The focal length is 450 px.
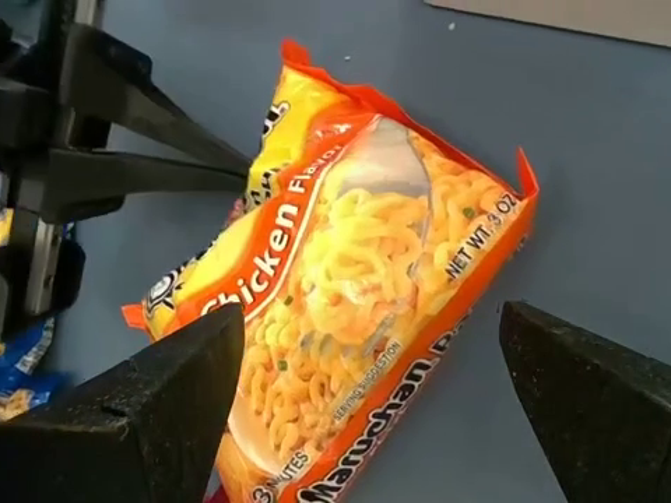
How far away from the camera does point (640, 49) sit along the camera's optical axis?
0.127 m

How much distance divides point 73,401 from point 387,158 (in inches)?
3.67

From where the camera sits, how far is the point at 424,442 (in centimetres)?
14.3

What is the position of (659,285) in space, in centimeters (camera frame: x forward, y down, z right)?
(11.7, 0.9, 8.4)

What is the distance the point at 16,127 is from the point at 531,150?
0.582 feet

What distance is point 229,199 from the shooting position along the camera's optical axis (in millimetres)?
205

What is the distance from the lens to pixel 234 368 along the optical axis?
3.88 inches

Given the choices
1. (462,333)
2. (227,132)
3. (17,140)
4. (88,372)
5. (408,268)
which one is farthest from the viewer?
(88,372)

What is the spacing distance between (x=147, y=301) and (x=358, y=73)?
0.381 ft

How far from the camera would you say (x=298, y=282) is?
0.126 m

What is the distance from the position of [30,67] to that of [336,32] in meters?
0.118

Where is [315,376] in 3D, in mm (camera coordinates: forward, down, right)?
(120, 33, -5)

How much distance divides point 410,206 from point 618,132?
0.065 metres

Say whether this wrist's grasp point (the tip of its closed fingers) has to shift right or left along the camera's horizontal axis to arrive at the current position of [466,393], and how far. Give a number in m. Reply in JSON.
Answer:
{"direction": "right", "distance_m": 0.028}

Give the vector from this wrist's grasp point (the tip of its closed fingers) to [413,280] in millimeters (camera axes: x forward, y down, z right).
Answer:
(4, -11, 7)

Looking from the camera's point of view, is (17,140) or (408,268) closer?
(408,268)

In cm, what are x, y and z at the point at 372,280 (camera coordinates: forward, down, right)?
(11.7, 0.7, 0.9)

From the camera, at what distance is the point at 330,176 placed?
130 mm

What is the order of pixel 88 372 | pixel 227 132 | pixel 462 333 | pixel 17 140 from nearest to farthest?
pixel 462 333 < pixel 17 140 < pixel 227 132 < pixel 88 372

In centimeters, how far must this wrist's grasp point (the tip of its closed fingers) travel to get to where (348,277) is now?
1.7

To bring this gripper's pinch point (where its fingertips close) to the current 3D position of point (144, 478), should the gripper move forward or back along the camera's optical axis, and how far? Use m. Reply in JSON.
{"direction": "back", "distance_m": 0.046}

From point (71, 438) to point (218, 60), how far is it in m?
0.214

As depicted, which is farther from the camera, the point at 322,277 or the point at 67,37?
the point at 67,37

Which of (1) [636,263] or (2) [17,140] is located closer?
(1) [636,263]

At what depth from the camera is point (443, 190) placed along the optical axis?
0.116 metres

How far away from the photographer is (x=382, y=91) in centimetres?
17.2

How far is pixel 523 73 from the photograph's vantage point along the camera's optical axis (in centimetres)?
14.5
